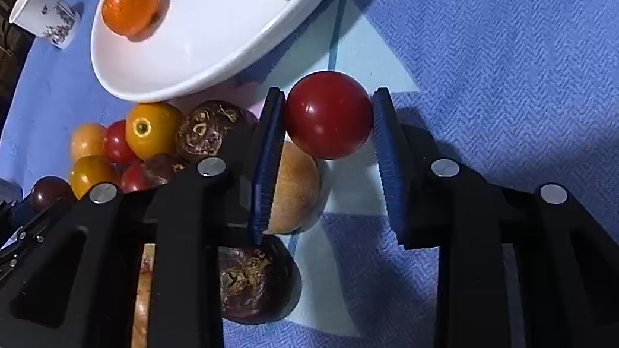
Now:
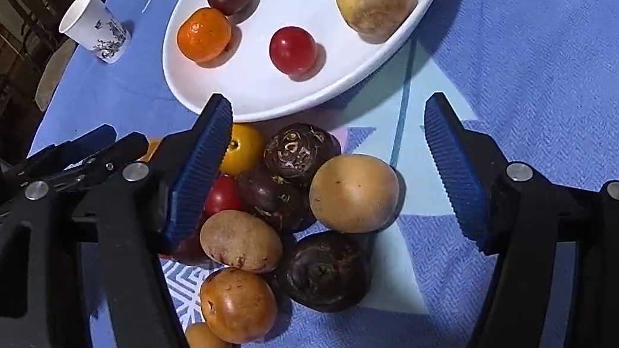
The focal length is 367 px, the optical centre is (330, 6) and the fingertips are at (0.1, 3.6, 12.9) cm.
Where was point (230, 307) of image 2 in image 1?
[142, 311]
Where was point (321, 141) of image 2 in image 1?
[233, 121]
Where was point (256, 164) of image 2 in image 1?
[166, 149]
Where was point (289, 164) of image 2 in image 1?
[197, 149]
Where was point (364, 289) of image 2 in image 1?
[285, 300]
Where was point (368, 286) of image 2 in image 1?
[289, 296]
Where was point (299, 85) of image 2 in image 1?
[215, 54]
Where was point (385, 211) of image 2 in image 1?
[302, 208]
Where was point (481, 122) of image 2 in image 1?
[423, 94]
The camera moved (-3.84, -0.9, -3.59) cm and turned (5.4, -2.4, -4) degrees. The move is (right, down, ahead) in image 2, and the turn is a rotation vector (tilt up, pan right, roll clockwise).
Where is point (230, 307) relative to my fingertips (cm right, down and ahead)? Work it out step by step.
Match in image 1: (142, 311)
Lens distortion: too large to triangulate
Estimated depth ≈ 12.5 cm
Right of the camera ≈ -4.7 cm
Down from the camera ≈ 14.2 cm
Offset = (right, down, depth) − fingertips = (-4.7, 14.2, 12.5) − (0.1, 3.6, 12.9) = (-4.8, 10.6, -0.4) cm
Is that point where the fingertips would close? no
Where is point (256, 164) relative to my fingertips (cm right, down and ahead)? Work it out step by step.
Match in image 1: (166, 149)
Lens distortion: too large to triangulate
Estimated depth ≈ 19.7 cm
Right of the camera ≈ -4.3 cm
Down from the camera ≈ 9.2 cm
Offset = (right, down, depth) − fingertips = (-4.3, 9.2, 19.7) − (0.1, 3.6, 12.9) = (-4.4, 5.6, 6.8) cm
Is that point where the fingertips would close? no
